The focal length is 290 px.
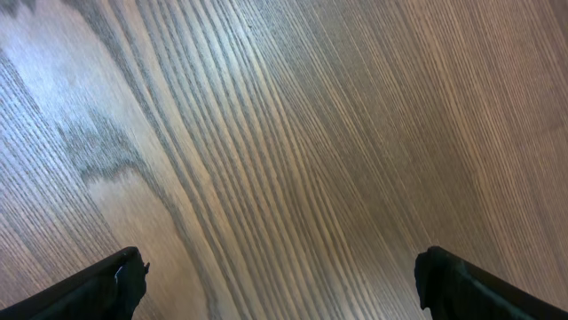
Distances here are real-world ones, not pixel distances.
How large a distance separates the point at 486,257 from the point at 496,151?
0.093 m

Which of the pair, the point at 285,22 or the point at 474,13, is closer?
the point at 285,22

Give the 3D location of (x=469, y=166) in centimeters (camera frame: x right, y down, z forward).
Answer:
(15.6, 0.5, 24.2)

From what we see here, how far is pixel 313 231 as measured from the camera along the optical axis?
224 mm

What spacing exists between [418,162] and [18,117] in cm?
29.0

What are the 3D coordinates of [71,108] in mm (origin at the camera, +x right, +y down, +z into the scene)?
(-145, -36, 192)

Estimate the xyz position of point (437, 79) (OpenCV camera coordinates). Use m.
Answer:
(0.122, -0.066, 0.231)

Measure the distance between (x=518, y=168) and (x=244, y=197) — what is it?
238mm

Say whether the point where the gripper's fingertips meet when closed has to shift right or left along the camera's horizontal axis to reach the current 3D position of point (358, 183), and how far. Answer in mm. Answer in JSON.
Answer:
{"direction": "right", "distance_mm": 58}

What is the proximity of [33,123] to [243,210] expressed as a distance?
0.499 ft

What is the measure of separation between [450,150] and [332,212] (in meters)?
0.112

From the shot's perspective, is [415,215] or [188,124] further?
[415,215]

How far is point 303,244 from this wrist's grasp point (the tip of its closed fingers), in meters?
0.133

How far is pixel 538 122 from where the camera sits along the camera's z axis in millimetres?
249

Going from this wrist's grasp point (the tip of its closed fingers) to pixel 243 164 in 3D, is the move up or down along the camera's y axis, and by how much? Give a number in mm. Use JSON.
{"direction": "up", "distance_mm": 31}

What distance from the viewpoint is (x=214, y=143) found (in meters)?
0.208

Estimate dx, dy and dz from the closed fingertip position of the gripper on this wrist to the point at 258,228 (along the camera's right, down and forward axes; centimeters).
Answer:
(-1.9, 1.7, 12.2)

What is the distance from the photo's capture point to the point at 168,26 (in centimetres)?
19.8

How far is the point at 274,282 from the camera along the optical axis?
22.3cm

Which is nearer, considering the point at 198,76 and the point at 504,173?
the point at 198,76

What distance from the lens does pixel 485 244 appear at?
9.83 inches

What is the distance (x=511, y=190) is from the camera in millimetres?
250

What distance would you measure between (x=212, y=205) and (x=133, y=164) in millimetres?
62

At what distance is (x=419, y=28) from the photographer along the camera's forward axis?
0.741 ft

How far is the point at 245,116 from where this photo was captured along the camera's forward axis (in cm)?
21.0
